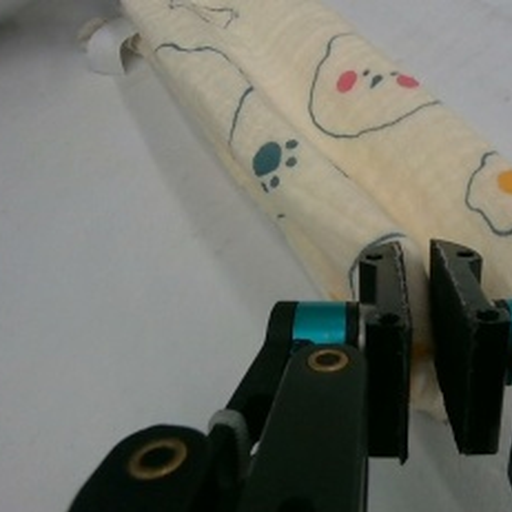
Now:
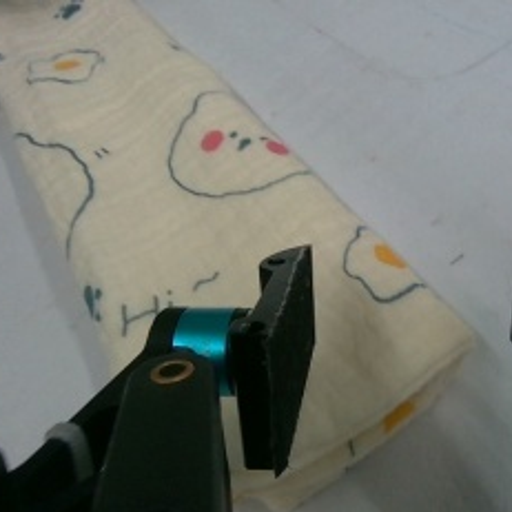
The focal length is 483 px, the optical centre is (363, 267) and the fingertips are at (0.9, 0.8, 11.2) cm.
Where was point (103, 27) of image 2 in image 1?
out of view
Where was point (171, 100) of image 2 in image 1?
[307, 46]
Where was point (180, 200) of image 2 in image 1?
[321, 143]
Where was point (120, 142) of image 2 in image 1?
[262, 91]
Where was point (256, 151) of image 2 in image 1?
[387, 87]
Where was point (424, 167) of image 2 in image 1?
out of view
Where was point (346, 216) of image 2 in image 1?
[474, 143]
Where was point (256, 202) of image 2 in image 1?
[387, 137]
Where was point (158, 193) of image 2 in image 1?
[301, 139]
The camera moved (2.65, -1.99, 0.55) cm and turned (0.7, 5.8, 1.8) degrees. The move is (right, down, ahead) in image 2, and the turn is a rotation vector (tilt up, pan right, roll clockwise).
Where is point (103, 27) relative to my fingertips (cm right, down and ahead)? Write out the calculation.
Same point in image 1: out of view, so can't triangulate
Depth by eye ≈ 21.6 cm
Right of the camera ≈ -11.8 cm
Down from the camera ≈ -10.8 cm
From the fingertips = (right, down, depth) − fingertips = (-11.8, -10.8, 21.6) − (0.9, 0.8, 11.2) = (-12.7, -11.6, 10.4) cm
If I closed now, would that point be between the fingertips? no
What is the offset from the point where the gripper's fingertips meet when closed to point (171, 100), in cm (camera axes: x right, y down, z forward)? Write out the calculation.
Same point in image 1: (307, 46)
Lens distortion: small
Without the rotation = (307, 46) rotated by (-0.7, -5.8, -1.8) degrees = (250, 52)
Parallax in x = 250 − 171 = 79 px
Pixels from centre = 250 − 363 = -113 px
Depth = (focal length × move right − pixels from centre × move ahead) / parallax = (483 × 2.65 − (-113) × 0.55) / 79 = (1279.95 − (-62.15)) / 79 = 1342.1 / 79 = 17.0 cm
Right of the camera = (x − centre x) × depth / focal length = (171 − 363) × 17.0 / 483 = -6.8 cm
Down from the camera = (y − centre y) × depth / focal length = (100 − 267) × 17.0 / 483 = -5.9 cm
From the fingertips = (right, down, depth) − fingertips = (-6.8, -5.9, 17.0) − (0.9, 0.8, 11.2) = (-7.7, -6.7, 5.8) cm
If I closed now, would that point be between the fingertips? no
